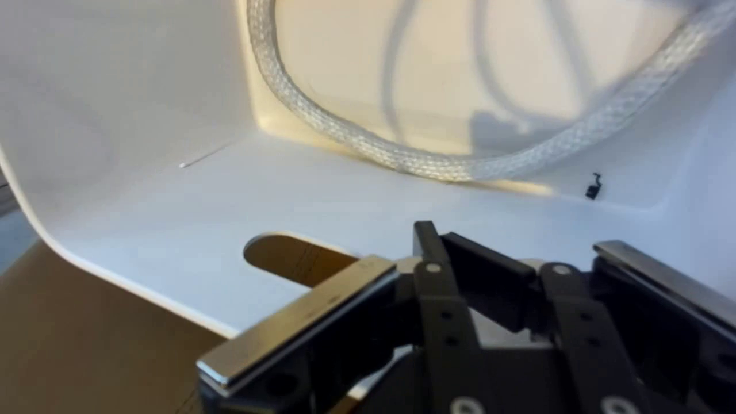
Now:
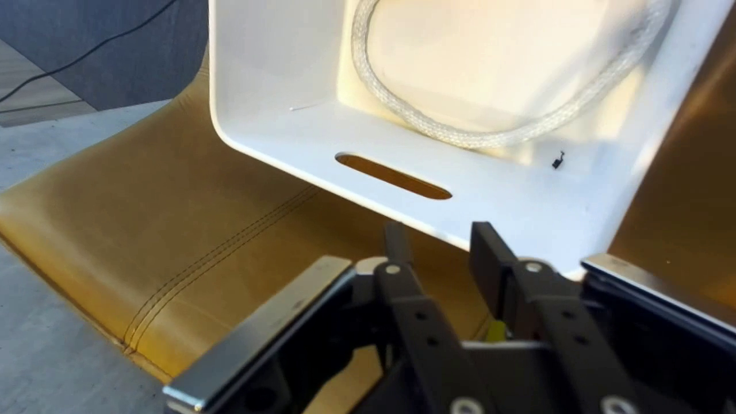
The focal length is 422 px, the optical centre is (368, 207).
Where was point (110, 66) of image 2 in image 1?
hidden
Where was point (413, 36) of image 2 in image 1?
[340, 22]
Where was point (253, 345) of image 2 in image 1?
on the gripper
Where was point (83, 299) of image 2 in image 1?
out of view
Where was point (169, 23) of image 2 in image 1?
hidden
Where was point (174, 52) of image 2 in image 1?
hidden
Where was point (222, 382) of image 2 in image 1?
on the gripper
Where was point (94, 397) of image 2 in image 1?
out of view
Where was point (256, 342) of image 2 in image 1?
on the gripper
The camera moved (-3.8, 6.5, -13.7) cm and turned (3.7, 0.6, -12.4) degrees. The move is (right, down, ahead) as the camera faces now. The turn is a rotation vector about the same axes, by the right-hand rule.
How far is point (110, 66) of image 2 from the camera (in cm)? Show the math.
In image 1: hidden, so can't triangulate
Depth ≈ 164.7 cm
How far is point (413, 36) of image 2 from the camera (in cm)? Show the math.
In image 1: (340, 22)
Lens distortion: small
Corrected for the turn = (340, 22) rotated by (-3.7, -0.6, 12.4) degrees = (373, 51)
Disparity in x = 373 − 413 = -40 px
Pixels from centre = 373 − 368 = 5 px
Depth = (focal length × move right − pixels from centre × move ahead) ÷ disparity = (422 × (-3.8) − 5 × (-13.7)) ÷ (-40) = (-1603.6 − (-68.5)) ÷ (-40) = -1535.1 ÷ (-40) = 38.4 cm
